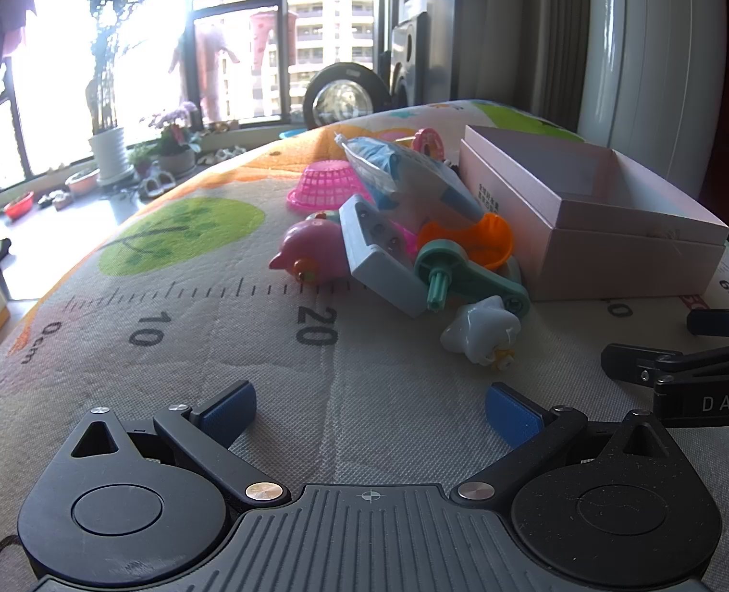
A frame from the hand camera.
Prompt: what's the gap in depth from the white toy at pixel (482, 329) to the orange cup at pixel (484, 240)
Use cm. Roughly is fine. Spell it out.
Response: Five centimetres.

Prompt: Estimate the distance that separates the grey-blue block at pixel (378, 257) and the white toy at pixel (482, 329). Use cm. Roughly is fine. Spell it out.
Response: Five centimetres.

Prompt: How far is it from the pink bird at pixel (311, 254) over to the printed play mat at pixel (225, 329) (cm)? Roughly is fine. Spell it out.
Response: Six centimetres.

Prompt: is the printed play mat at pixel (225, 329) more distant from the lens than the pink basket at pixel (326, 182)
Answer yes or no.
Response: No.

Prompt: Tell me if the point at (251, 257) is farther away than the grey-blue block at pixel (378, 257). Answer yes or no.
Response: Yes.

